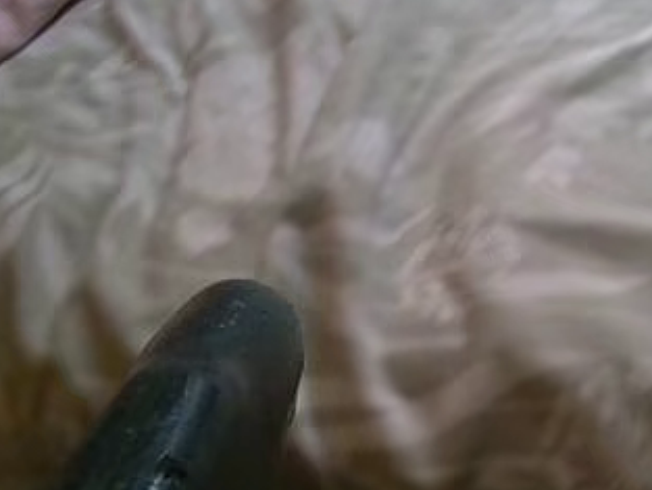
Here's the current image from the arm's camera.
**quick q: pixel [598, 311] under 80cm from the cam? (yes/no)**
yes

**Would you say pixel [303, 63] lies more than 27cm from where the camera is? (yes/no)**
yes

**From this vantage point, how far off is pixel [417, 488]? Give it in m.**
0.346

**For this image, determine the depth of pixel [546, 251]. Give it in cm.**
36.8

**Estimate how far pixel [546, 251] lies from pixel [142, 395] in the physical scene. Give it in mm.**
316

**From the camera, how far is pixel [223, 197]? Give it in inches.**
17.0

